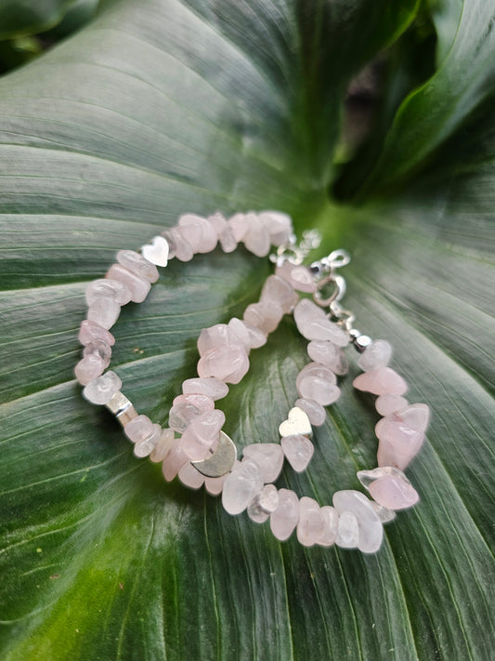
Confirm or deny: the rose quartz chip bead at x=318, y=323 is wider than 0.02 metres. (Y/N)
N
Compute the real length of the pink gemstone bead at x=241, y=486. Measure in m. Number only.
0.011
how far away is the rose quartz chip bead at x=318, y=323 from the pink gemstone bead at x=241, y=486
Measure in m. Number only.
0.046
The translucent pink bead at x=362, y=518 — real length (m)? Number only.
0.014
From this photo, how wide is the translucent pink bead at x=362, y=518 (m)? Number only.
0.009
